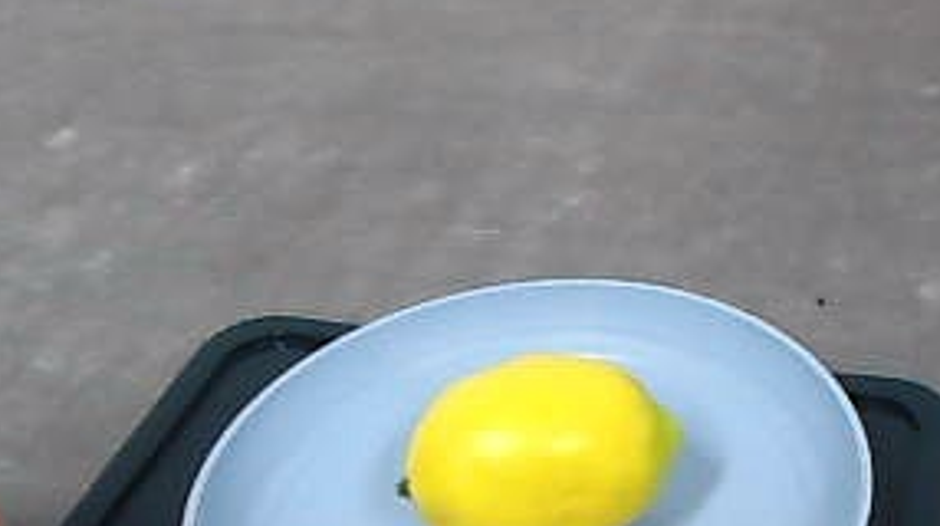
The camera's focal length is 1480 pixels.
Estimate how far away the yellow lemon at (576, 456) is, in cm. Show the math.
Physical size ≈ 7.7 cm
Edge pixels: (405, 456), (672, 456)
Size in pixels = 672 - 405 = 267 px
Depth = focal length * physical size / size in pixels = 1480 * 7.7 / 267 = 42.7 cm
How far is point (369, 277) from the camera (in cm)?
59.3
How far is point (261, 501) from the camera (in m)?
0.462
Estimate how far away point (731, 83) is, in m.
0.692
